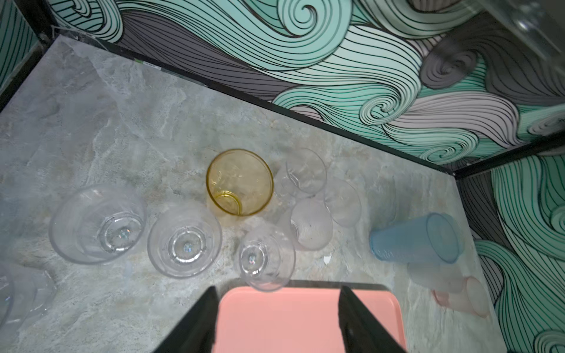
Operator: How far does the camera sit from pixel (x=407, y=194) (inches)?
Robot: approx. 22.8 in
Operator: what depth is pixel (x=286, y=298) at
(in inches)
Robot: approx. 13.9 in
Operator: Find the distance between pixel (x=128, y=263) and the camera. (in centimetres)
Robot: approx. 28.5 cm
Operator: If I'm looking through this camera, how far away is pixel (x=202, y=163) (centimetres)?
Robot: approx. 37.5 cm
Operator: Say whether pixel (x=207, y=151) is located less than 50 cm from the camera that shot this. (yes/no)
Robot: yes
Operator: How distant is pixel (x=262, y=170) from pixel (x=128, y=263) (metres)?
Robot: approx. 0.231 m
